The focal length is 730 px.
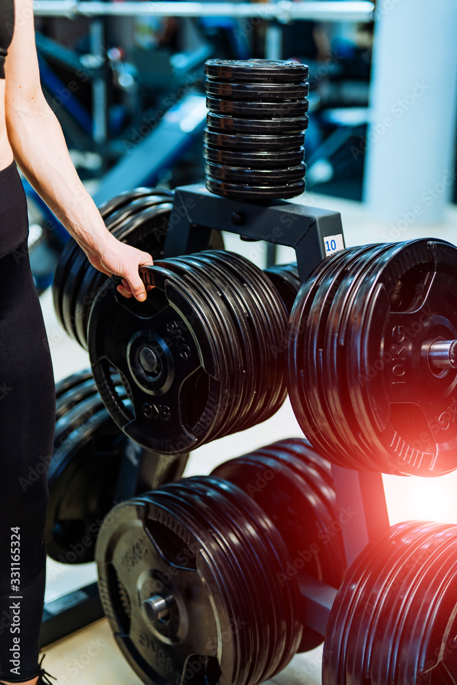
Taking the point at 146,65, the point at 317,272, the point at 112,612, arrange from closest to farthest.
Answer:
the point at 317,272 < the point at 112,612 < the point at 146,65

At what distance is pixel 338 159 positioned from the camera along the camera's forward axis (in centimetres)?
665

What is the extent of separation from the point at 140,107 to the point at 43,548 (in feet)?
19.8

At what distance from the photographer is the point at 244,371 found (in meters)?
1.34

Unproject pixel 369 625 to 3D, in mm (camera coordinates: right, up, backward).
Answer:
(231, -464, -1201)

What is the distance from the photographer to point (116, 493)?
1845 millimetres

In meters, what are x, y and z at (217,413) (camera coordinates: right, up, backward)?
(-0.02, -0.13, -1.32)

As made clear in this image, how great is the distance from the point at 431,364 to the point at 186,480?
64cm

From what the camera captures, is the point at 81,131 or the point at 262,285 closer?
the point at 262,285

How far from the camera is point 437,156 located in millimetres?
5211

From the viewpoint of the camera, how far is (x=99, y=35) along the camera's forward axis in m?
6.15

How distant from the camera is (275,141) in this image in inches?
56.5

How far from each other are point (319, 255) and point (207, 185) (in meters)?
0.33

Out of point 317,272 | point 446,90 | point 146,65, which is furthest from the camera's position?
point 146,65

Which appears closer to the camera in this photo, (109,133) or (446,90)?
(446,90)

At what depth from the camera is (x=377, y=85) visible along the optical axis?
5.28 metres

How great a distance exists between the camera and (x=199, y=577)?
1.43m

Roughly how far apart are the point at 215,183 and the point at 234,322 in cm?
34

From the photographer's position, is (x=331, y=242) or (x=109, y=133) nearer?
(x=331, y=242)

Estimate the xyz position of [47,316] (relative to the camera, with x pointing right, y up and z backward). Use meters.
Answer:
(-0.98, 0.14, -3.99)

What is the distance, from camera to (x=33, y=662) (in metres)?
1.32

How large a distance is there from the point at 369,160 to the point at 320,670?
4.47 metres

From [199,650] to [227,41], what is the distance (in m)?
5.65
